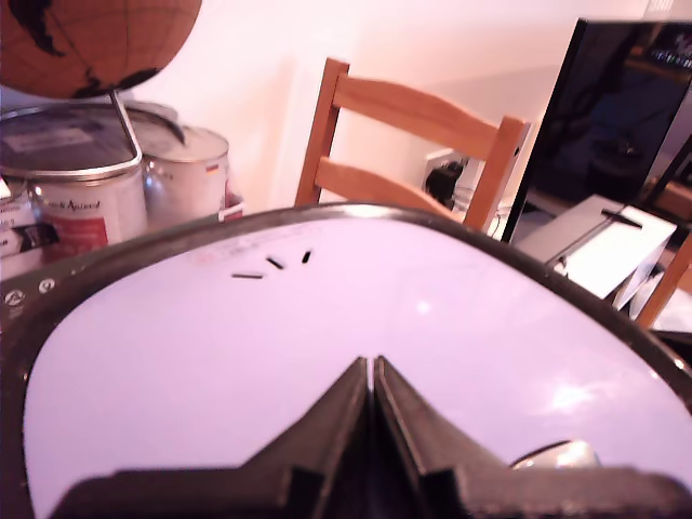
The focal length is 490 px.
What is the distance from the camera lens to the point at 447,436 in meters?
0.088

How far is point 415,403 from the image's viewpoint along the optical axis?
102mm

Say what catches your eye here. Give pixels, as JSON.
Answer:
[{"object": "globe", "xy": [96, 38]}, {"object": "chair", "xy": [415, 111]}]

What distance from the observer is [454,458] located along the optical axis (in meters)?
0.080

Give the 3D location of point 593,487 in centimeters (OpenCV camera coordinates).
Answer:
(2.6, 2.5, 5.3)

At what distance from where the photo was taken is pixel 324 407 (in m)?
0.101

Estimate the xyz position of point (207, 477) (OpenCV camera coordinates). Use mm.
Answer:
(-17, 26, 58)

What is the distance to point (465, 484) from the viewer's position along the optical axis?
5.5 cm

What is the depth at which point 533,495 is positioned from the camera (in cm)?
5.3

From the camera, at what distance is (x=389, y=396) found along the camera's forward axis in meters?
0.106

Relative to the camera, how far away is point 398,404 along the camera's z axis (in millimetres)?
101
